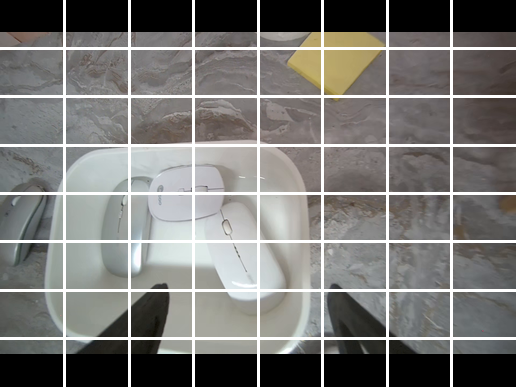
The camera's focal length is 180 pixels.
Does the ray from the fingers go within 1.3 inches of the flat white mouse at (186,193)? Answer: no
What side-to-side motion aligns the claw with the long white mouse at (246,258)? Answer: left 0.1 inches
